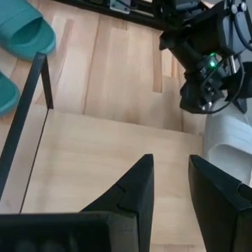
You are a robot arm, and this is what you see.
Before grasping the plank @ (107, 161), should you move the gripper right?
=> no
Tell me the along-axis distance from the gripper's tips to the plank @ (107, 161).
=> Approx. 234 millimetres.
